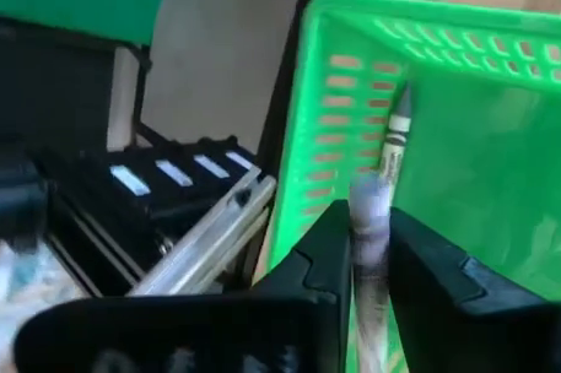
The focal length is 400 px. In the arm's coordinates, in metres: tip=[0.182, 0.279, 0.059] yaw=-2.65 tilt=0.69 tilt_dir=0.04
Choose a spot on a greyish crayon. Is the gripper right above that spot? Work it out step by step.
Greyish crayon: pixel (376, 196)
Going straight down, the gripper lands at: (456, 189)
Error right in the picture ≈ 0.010 m (measured parallel to the ground, though from here the point appears left of the landing spot)
Error up in the picture ≈ 0.010 m
Picture right, in the arm's axes = (cos(yaw), sin(yaw)) = (cos(-2.65), sin(-2.65)) = (-0.882, -0.472)
Picture up, in the arm's axes = (-sin(yaw), cos(yaw)) = (0.472, -0.882)
Move = error right × picture right + error up × picture up = 0.010 × (-0.882, -0.472) + 0.010 × (0.472, -0.882) = (-0.004, -0.014) m
Goal = tip + move = (0.182, 0.279) + (-0.004, -0.014) = (0.178, 0.265) m
Length of the move = √((-0.004)² + (-0.014)²) = 0.015 m
Lined up (within 0.02 m)? 0.015 < 0.02, so yes
